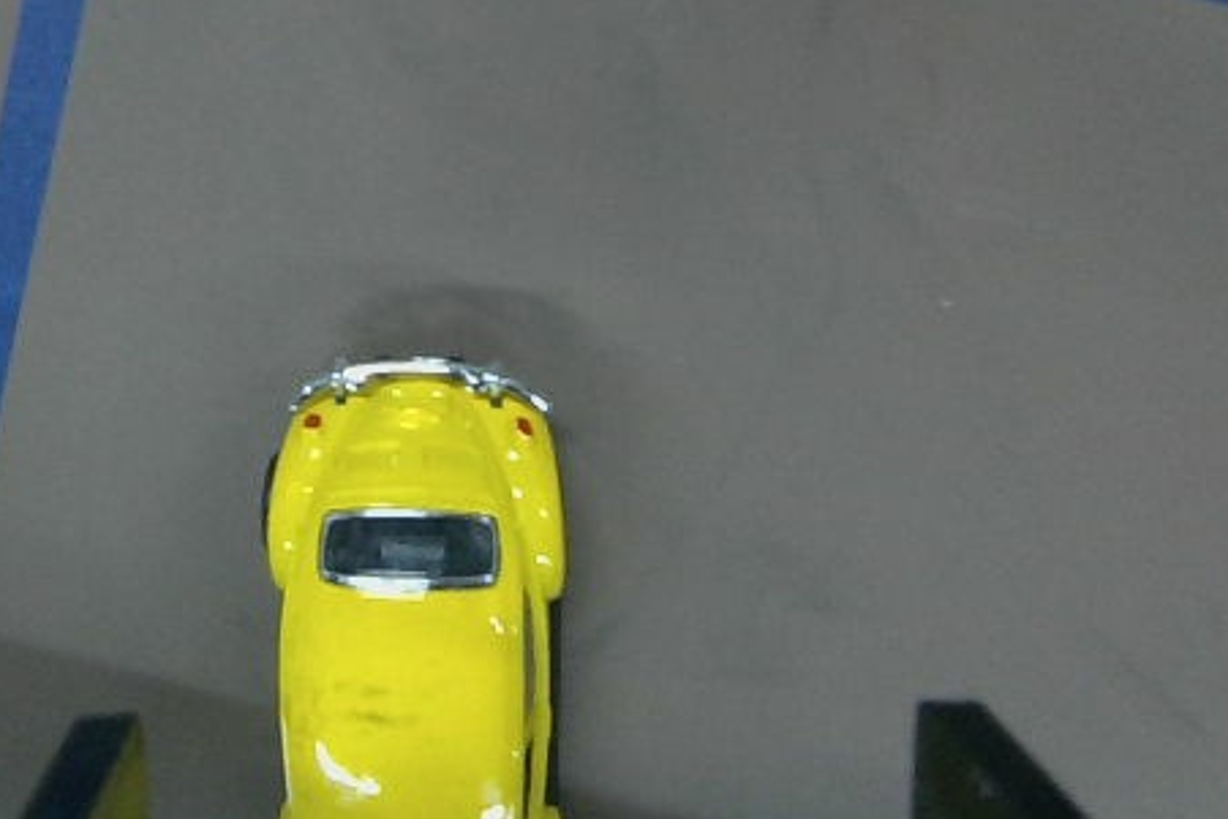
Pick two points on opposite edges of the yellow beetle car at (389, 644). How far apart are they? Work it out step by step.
Real size ≈ 4.1 cm
Edge pixels: (281, 644), (554, 644)
Size in pixels = 554 − 281 = 273 px
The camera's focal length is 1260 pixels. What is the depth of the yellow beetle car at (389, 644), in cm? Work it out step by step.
Depth = focal length × real size / size in pixels = 1260 × 4.1 / 273 = 18.9 cm
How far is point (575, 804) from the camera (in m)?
0.223
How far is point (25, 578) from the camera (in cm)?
22.3
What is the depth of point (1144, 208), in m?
0.201
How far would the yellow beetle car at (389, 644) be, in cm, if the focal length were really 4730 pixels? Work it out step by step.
Depth = focal length × real size / size in pixels = 4730 × 4.1 / 273 = 71.0 cm
